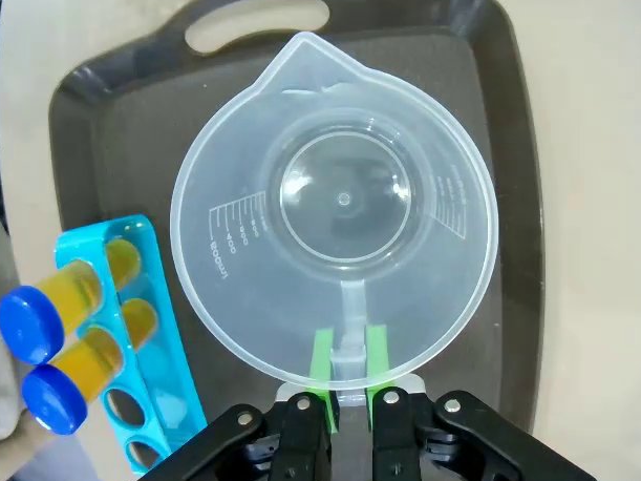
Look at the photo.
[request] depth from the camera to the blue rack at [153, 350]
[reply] 0.209 metres
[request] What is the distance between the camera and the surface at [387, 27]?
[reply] 0.198 metres
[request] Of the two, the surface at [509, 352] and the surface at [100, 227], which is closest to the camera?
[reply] the surface at [100, 227]
